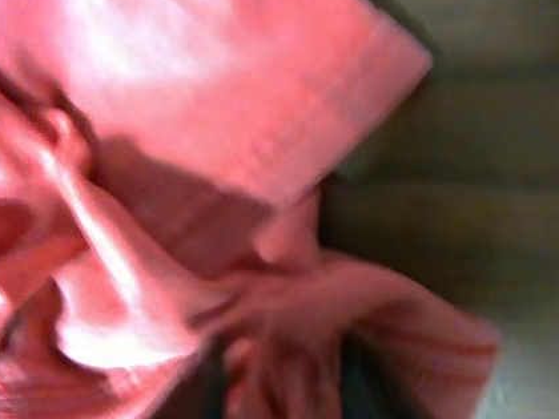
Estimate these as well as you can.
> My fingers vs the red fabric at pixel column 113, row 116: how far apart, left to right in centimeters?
left: 5.0
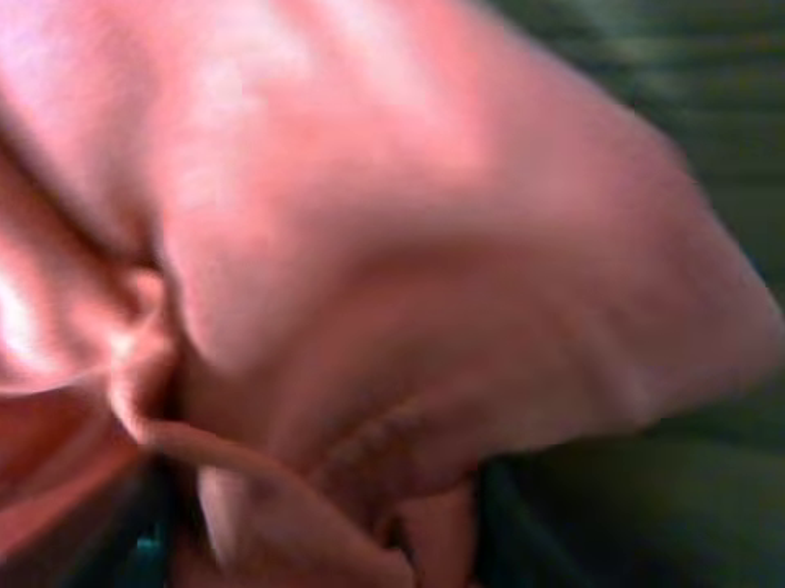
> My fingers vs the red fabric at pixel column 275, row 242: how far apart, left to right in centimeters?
left: 0.7
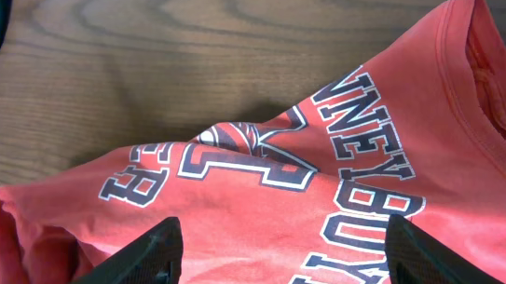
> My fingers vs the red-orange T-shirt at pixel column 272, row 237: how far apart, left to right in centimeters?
left: 0.6
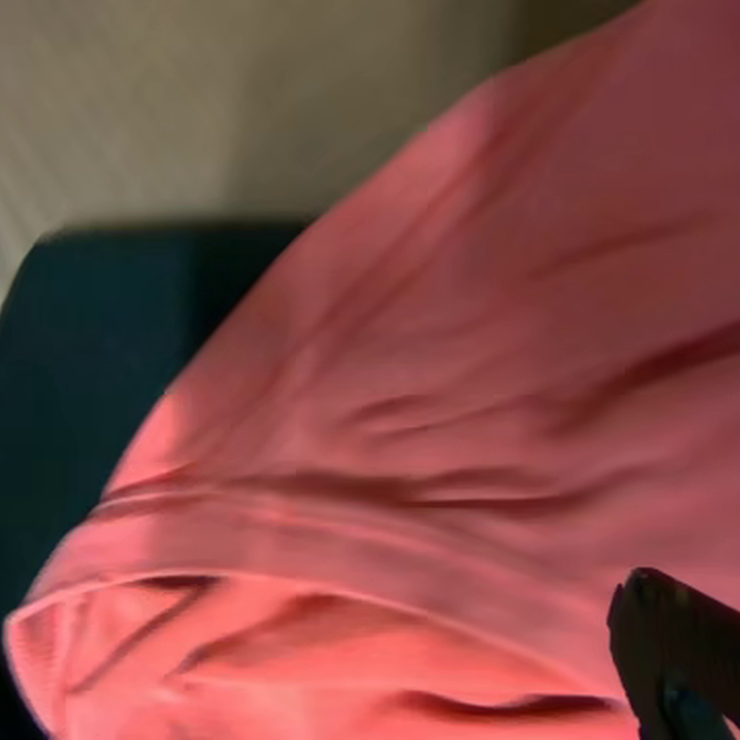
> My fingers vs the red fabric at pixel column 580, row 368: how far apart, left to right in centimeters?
right: 6.2
